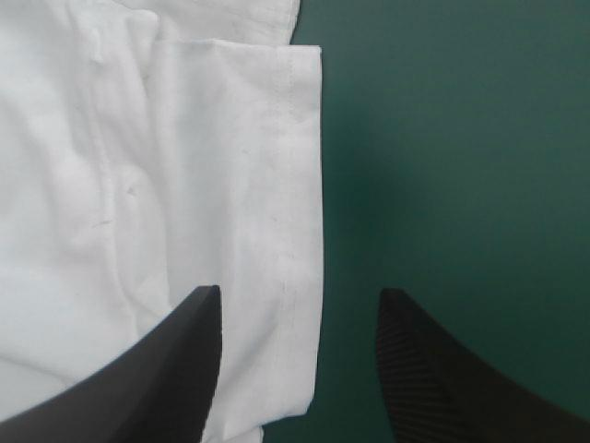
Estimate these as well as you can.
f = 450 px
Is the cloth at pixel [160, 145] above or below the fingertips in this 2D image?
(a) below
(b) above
b
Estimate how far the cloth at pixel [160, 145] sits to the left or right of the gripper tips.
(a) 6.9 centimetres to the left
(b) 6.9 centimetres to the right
a
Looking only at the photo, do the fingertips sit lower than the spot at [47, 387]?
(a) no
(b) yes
a
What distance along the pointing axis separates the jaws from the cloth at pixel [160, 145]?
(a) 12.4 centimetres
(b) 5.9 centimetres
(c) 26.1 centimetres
a
